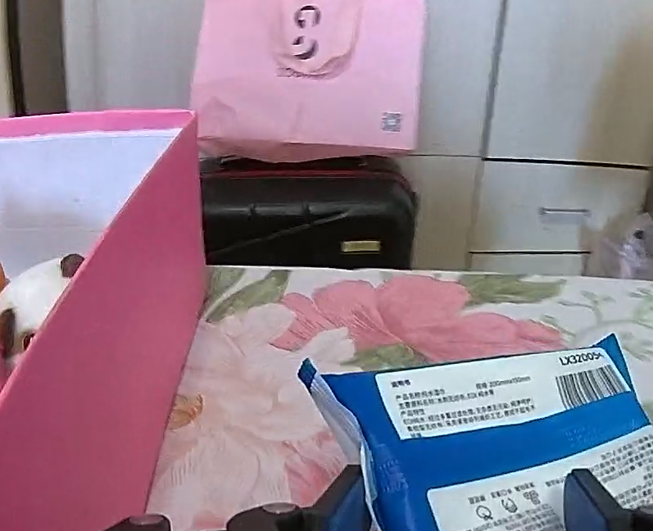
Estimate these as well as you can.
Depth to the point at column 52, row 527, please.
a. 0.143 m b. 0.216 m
a. 0.143 m
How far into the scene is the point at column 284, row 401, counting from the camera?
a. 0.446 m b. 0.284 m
b. 0.284 m
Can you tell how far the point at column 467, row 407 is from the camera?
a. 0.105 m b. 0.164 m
b. 0.164 m
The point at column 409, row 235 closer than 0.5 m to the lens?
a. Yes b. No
b. No
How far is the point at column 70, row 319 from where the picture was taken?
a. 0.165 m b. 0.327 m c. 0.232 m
a. 0.165 m
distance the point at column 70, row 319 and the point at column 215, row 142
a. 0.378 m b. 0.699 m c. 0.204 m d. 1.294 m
b. 0.699 m
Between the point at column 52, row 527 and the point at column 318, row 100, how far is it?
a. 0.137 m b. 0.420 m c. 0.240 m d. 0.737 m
d. 0.737 m
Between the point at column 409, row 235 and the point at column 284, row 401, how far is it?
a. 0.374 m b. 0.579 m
b. 0.579 m
